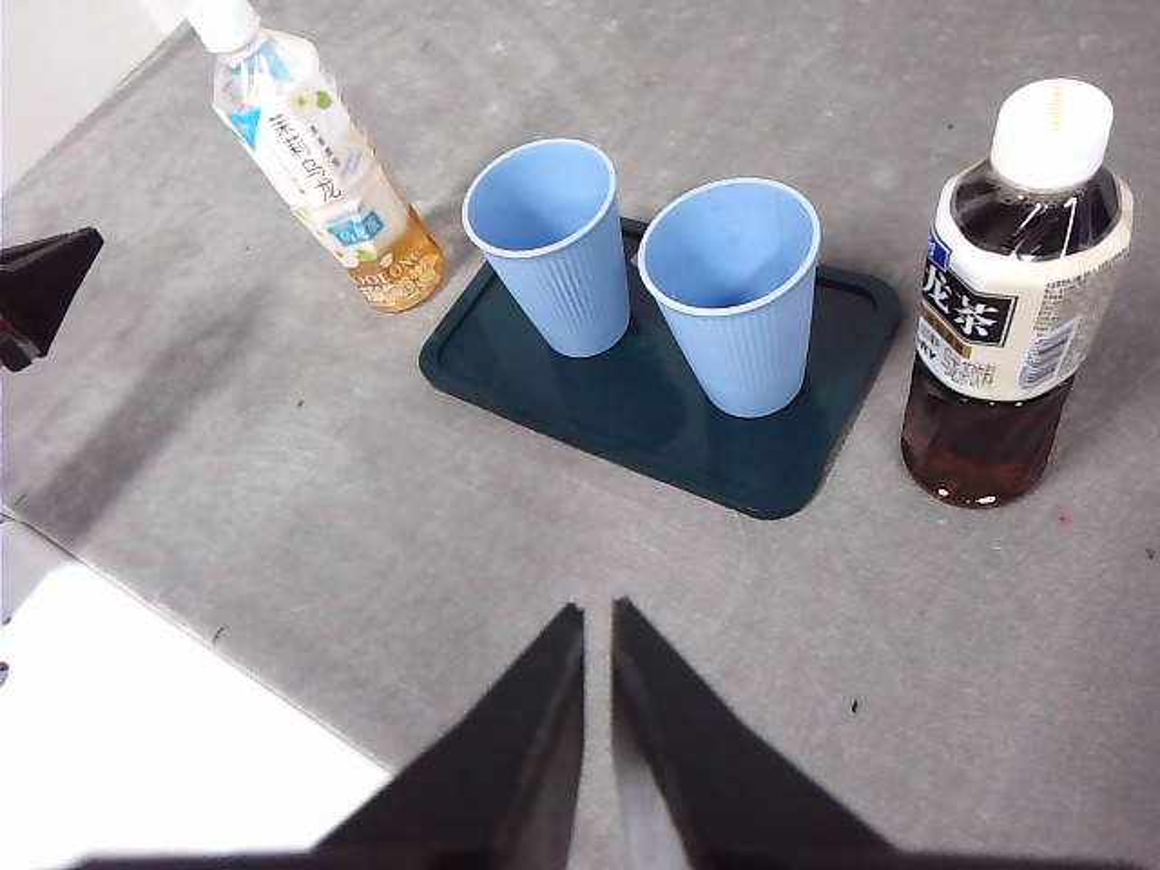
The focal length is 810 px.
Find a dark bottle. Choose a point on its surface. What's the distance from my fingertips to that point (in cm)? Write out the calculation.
Where the fingertips would meet: pixel (600, 628), depth: about 12.3 cm
Dark bottle: pixel (1012, 298), depth: about 26.8 cm
Forward = object depth - fingertip depth = 26.8 - 12.3 = 14.5 cm
Right of the fingertips: about 13.5 cm
Down from the fingertips: about -7.3 cm
Distance = sqrt(forward^2 + right^2 + down^2) = sqrt(14.5^2 + 13.5^2 + (-7.3)^2) = 21.1 cm
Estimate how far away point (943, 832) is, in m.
0.333
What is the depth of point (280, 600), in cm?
46.8
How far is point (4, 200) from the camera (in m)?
0.766
